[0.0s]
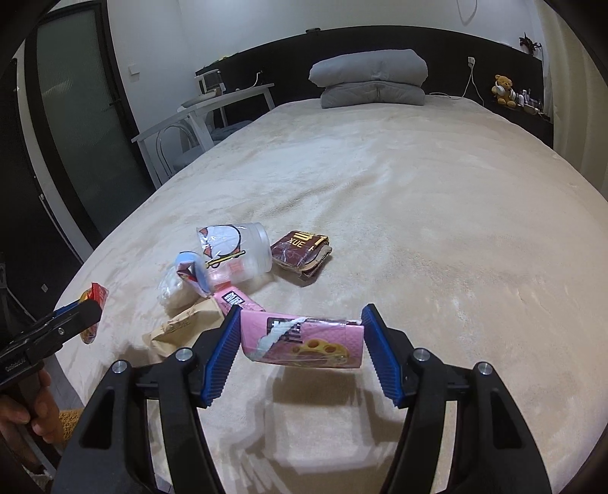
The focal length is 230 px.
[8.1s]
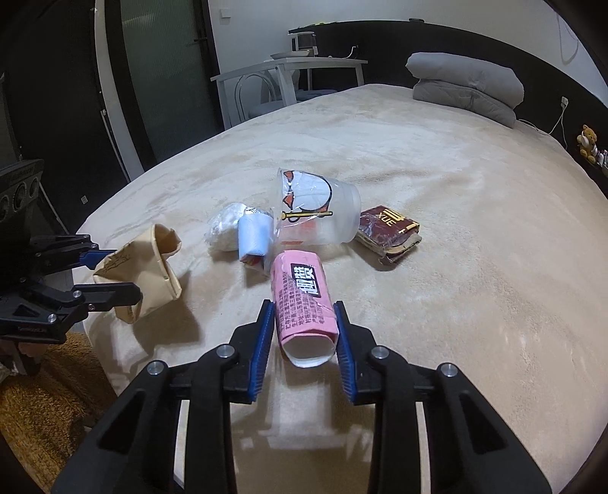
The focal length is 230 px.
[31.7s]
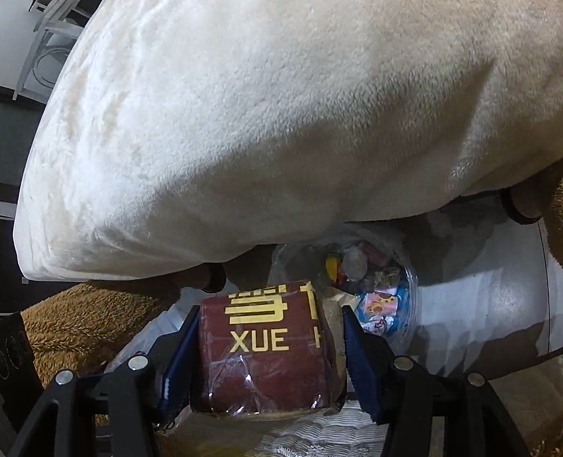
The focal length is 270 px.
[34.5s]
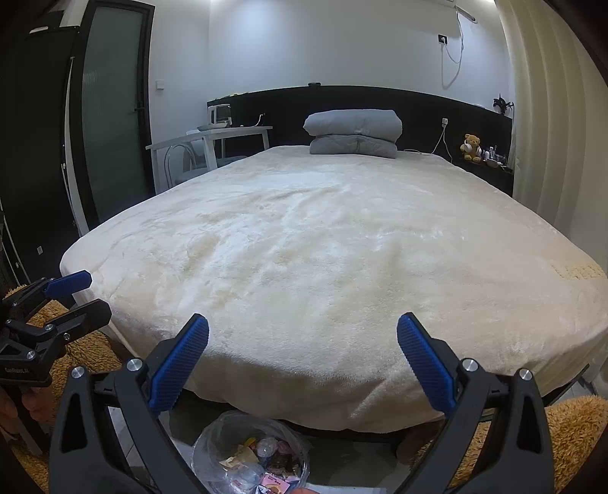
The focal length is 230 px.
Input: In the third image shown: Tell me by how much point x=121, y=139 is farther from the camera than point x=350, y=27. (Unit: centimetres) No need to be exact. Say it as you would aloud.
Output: six centimetres
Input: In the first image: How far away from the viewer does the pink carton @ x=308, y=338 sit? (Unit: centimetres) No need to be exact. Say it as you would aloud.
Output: ten centimetres
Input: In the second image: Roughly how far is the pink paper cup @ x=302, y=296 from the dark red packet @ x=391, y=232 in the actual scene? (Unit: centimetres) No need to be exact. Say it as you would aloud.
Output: thirteen centimetres
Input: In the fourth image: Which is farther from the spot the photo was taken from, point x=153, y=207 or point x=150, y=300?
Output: point x=153, y=207
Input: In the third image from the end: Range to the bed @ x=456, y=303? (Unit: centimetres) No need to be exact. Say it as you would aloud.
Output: sixteen centimetres
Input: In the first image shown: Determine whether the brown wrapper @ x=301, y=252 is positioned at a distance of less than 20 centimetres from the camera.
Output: no
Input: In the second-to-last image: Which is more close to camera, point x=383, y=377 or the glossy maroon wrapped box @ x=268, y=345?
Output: point x=383, y=377
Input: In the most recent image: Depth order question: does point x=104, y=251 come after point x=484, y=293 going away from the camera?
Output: yes
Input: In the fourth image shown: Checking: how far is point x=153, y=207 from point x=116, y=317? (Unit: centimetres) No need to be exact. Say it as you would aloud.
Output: forty-two centimetres
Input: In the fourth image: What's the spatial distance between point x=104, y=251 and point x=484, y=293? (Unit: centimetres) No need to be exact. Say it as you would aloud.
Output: sixty-eight centimetres
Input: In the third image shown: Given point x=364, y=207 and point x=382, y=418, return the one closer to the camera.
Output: point x=382, y=418
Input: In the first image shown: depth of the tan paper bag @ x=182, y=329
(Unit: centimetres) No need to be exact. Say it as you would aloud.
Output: eighteen centimetres
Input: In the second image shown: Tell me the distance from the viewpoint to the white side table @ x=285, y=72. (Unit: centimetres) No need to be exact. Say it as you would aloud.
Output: eighty-five centimetres
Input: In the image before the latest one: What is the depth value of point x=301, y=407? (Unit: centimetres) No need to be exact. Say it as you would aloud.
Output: seven centimetres
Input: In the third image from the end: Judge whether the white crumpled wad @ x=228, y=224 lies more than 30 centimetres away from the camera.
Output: no
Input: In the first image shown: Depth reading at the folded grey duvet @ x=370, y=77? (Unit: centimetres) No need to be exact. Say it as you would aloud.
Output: ninety-eight centimetres
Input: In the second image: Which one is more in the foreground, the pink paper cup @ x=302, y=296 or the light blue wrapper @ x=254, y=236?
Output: the pink paper cup
